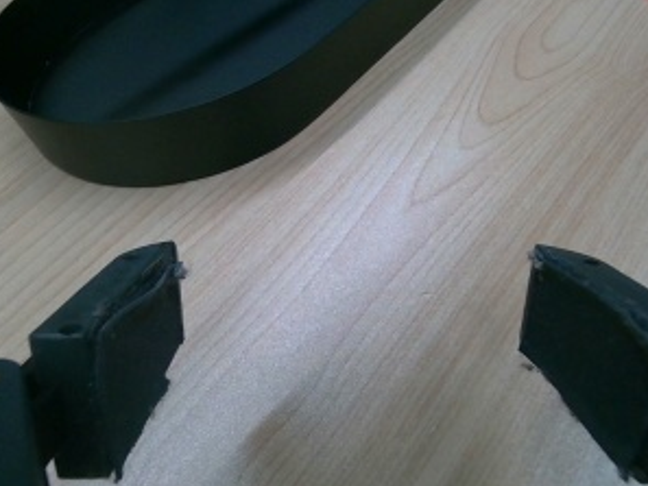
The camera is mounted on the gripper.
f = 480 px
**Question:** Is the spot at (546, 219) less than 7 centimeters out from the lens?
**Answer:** nope

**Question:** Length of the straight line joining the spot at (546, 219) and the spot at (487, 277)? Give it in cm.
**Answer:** 2.9 centimeters

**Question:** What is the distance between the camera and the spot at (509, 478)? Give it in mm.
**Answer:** 109 millimeters

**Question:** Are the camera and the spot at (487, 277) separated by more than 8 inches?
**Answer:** nope

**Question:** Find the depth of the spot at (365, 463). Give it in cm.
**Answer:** 11.4 centimeters

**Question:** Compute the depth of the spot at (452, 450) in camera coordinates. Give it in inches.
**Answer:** 4.5 inches

